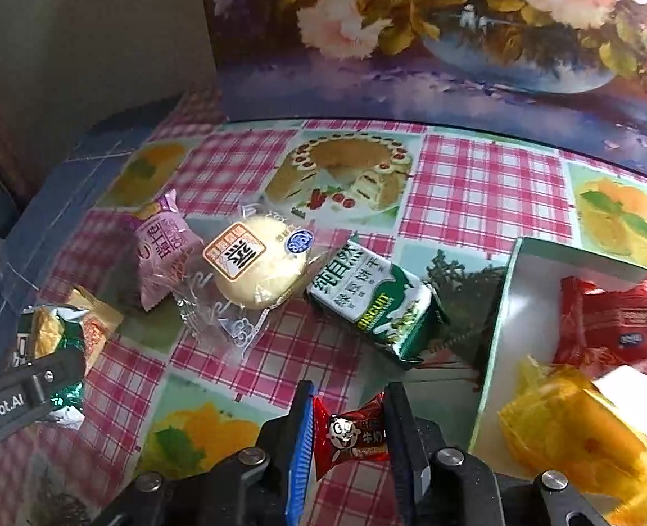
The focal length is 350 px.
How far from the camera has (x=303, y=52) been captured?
294mm

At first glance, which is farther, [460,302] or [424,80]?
[424,80]

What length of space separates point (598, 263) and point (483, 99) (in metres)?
0.179

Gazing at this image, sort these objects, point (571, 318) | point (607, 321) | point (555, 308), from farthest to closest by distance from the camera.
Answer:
point (555, 308) → point (571, 318) → point (607, 321)

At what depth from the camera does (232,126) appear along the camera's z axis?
374 mm

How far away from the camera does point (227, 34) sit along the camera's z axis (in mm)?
304

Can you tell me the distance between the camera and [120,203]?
13.64 inches

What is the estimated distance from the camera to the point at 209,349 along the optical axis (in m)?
0.209

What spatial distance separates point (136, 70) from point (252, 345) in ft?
1.899

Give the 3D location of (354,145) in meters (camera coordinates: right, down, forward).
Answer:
(0.027, -0.105, 0.294)

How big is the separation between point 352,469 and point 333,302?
0.289 feet

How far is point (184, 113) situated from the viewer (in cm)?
44.4

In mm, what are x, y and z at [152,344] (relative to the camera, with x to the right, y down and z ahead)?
(-125, 55, 222)

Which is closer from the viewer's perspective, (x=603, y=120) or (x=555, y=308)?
(x=555, y=308)

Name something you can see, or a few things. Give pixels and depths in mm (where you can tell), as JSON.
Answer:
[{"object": "tray", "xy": [506, 309]}, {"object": "red candy", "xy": [349, 435], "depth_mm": 103}]

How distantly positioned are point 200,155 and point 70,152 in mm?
457

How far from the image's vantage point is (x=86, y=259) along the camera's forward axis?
1.002 ft

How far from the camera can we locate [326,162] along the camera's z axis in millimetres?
290
